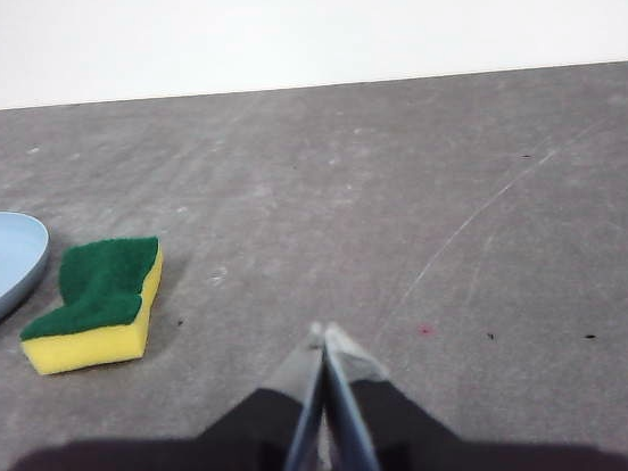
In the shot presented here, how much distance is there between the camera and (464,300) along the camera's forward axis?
32.2 cm

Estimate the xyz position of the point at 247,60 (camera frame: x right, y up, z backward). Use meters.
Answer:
(-0.100, 0.263, -0.779)

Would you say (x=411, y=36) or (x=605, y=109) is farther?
(x=411, y=36)

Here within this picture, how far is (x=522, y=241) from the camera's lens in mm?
367

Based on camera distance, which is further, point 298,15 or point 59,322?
point 298,15

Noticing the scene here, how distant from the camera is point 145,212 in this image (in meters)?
0.488

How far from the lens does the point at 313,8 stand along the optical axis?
722mm

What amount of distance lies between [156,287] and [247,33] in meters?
0.515

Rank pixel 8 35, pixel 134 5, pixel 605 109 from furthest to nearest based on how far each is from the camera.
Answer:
pixel 8 35, pixel 134 5, pixel 605 109

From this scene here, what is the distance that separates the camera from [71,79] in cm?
84.4

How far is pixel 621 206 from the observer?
0.388 meters

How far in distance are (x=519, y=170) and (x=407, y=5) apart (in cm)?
35.3

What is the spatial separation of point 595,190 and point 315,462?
15.25 inches

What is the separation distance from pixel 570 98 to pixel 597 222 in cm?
27.9

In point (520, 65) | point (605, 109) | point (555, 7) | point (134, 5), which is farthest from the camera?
point (134, 5)

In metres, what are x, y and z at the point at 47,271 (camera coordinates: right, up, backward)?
(-0.214, -0.029, -0.418)

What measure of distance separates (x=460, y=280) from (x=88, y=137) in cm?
56.2

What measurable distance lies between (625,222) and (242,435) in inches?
14.83

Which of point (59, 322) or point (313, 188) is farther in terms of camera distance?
point (313, 188)

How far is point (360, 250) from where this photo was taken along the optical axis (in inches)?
15.18

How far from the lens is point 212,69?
796 millimetres

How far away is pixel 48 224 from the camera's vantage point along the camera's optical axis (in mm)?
490

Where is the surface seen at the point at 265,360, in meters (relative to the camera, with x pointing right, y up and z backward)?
(-0.028, -0.073, -0.302)
